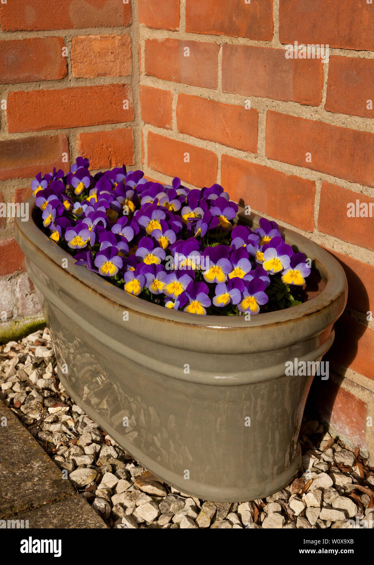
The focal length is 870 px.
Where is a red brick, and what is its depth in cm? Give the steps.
Pixel: (68, 108)
Opposite edges: (7, 112), (130, 102)
Size in the image = sqrt((130 - 7)^2 + (112 - 102)^2) = 123 px
Actual size: about 20.7 cm
Distance from the camera = focal length * actual size / size in the image = 870 * 20.7 / 123 = 146.4 cm
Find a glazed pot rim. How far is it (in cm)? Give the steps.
Pixel: (180, 316)
Opposite edges: (29, 257), (340, 296)
Size in the image = sqrt((340 - 29)^2 + (296 - 257)^2) = 313 px
Actual size: about 37.1 cm
Distance from the camera = focal length * actual size / size in the image = 870 * 37.1 / 313 = 103.1 cm
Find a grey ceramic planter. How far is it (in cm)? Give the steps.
Pixel: (180, 397)
Opposite edges: (27, 270), (300, 422)
Size in the image = sqrt((300 - 27)^2 + (422 - 270)^2) = 312 px
Actual size: about 37.3 cm
Distance from the camera = focal length * actual size / size in the image = 870 * 37.3 / 312 = 104.0 cm
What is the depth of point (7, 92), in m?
1.392
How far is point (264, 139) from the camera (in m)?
1.236
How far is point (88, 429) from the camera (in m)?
1.277
